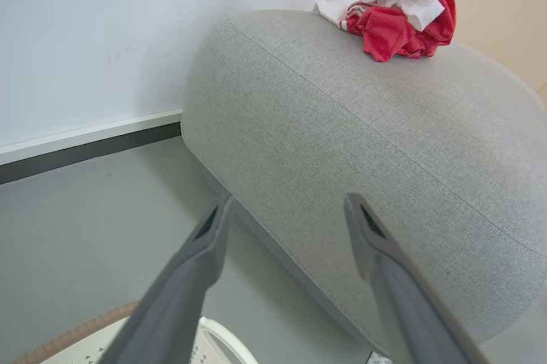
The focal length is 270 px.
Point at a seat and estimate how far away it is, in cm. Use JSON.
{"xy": [371, 134], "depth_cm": 29.6}
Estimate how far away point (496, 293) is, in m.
0.256
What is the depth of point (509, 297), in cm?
25.5
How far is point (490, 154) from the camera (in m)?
0.298
